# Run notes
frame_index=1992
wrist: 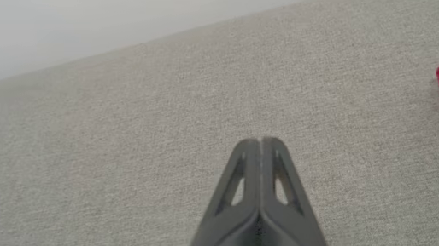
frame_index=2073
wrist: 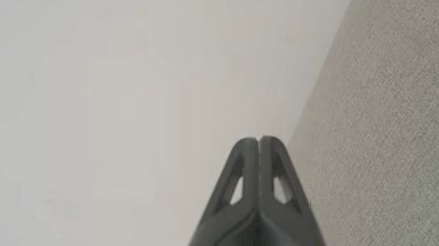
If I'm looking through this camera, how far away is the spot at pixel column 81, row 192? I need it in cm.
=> The spot at pixel column 81, row 192 sits about 71.4 cm away.
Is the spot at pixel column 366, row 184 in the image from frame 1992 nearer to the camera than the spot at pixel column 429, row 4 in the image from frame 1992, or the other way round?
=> The spot at pixel column 366, row 184 in the image from frame 1992 sits closer.
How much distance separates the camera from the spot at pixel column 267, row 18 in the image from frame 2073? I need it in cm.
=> Estimated at 60.7 cm.
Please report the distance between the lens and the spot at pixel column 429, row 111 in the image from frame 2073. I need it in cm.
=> Roughly 21.9 cm.
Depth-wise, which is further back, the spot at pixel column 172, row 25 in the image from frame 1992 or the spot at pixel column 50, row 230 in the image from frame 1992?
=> Probably the spot at pixel column 172, row 25 in the image from frame 1992.
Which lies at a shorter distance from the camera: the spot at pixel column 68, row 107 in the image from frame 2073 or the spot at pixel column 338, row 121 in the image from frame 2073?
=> Closer: the spot at pixel column 338, row 121 in the image from frame 2073
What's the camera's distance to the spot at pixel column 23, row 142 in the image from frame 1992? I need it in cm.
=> 36.0 cm or so.
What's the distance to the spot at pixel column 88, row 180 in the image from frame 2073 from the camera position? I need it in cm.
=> Roughly 70.7 cm.
